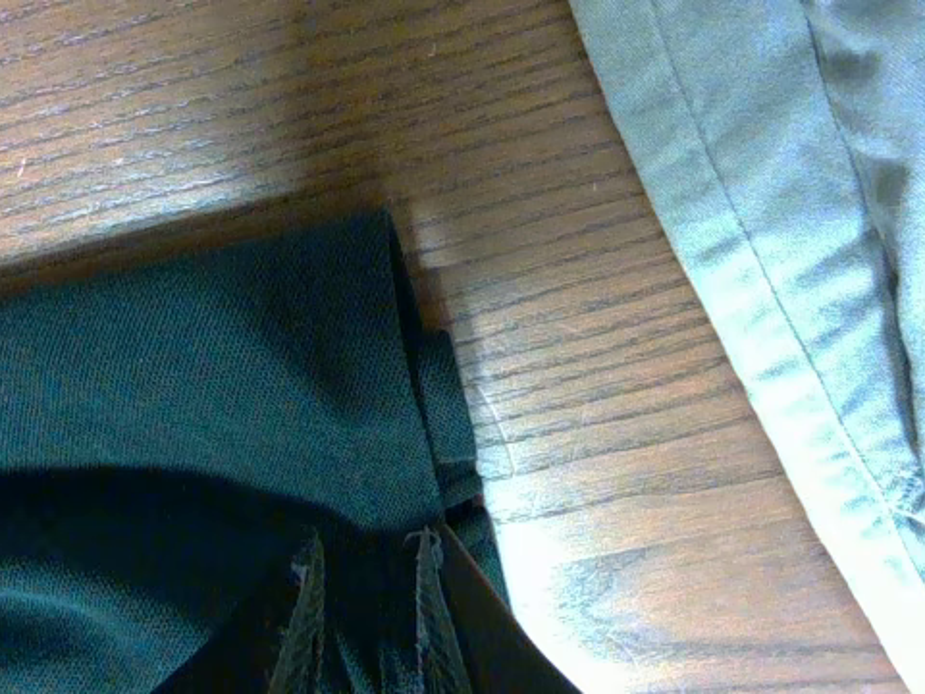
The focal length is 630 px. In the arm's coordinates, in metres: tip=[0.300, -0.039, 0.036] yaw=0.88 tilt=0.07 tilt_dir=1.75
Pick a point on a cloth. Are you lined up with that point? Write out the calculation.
Cloth: at (777, 97)
Going straight down, the gripper lands at: (363, 451)
Error right in the picture ≈ 0.073 m
Error up in the picture ≈ 0.069 m
Picture right, in the arm's axes = (cos(yaw), sin(yaw)) = (cos(0.88), sin(0.88)) = (0.637, 0.771)
Picture up, in the arm's axes = (-sin(yaw), cos(yaw)) = (-0.771, 0.637)
Move = error right × picture right + error up × picture up = 0.073 × (0.637, 0.771) + 0.069 × (-0.771, 0.637) = (-0.007, 0.100) m
New position = tip + move = (0.300, -0.039) + (-0.007, 0.100) = (0.293, 0.061) m
Distance to move = √((-0.007)² + 0.100²) = 0.100 m
Lined up (within 0.02 m)? 0.100 ≥ 0.02, so no
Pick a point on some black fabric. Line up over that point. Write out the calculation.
Black fabric: at (62, 461)
Going straight down, the gripper lands at: (363, 451)
Error right in the picture ≈ -0.066 m
Error up in the picture ≈ -0.007 m
Picture right, in the arm's axes = (cos(yaw), sin(yaw)) = (cos(0.88), sin(0.88)) = (0.637, 0.771)
Picture up, in the arm's axes = (-sin(yaw), cos(yaw)) = (-0.771, 0.637)
Move = error right × picture right + error up × picture up = -0.066 × (0.637, 0.771) + (-0.007) × (-0.771, 0.637) = (-0.037, -0.055) m
New position = tip + move = (0.300, -0.039) + (-0.037, -0.055) = (0.263, -0.094) m
Distance to move = √((-0.037)² + (-0.055)²) = 0.066 m
Lined up to begin with (within 0.02 m)? 0.066 ≥ 0.02, so no
